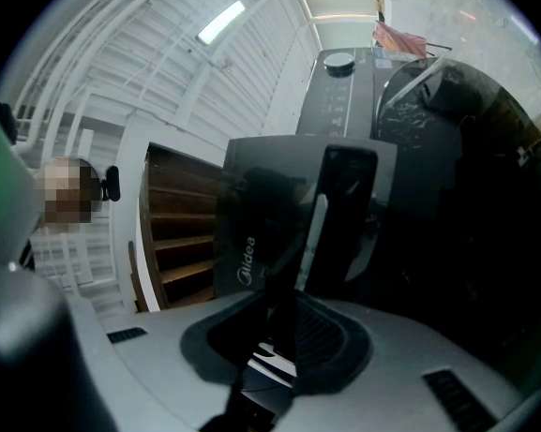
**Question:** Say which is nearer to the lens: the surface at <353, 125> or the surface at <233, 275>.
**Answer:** The surface at <233, 275>, it seems.

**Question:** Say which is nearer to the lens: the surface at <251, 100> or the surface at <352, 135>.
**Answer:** The surface at <352, 135>, it seems.

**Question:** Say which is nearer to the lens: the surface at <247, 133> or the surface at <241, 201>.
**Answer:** The surface at <241, 201>, it seems.

